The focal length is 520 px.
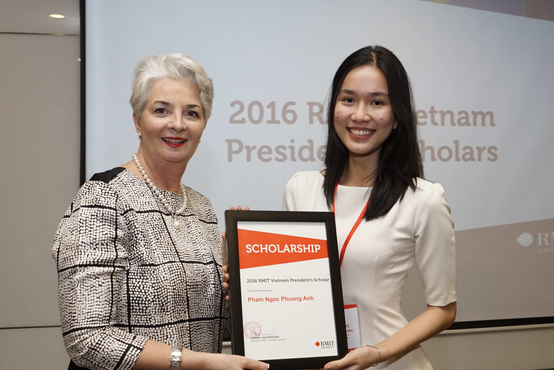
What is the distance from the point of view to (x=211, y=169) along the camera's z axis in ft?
12.1

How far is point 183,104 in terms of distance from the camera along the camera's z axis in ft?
5.22

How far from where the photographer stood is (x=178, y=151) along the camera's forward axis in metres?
1.60

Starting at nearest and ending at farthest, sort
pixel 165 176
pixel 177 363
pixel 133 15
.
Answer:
1. pixel 177 363
2. pixel 165 176
3. pixel 133 15

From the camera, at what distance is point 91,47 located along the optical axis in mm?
3543

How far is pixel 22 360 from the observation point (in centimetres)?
365

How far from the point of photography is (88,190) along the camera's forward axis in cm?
145

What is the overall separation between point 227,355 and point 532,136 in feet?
11.8

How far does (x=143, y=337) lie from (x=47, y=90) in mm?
2755

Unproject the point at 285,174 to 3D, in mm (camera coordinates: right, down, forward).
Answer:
(64, -76, 3795)

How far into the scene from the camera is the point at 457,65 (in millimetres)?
4007

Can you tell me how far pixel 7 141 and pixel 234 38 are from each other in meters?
1.72

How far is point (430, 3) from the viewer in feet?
13.1

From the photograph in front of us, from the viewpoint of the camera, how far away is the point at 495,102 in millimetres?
4076

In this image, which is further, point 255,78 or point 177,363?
point 255,78

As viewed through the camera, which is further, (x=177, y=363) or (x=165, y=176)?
(x=165, y=176)

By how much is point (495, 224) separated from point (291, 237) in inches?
120

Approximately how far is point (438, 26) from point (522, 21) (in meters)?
0.73

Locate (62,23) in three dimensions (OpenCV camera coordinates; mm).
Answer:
(-1488, -1125, 3648)

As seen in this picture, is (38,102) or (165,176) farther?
(38,102)

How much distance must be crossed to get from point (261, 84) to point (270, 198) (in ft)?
2.70

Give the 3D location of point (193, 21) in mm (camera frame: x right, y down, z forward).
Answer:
(-582, -1142, 3648)

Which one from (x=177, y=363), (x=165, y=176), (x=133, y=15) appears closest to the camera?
(x=177, y=363)
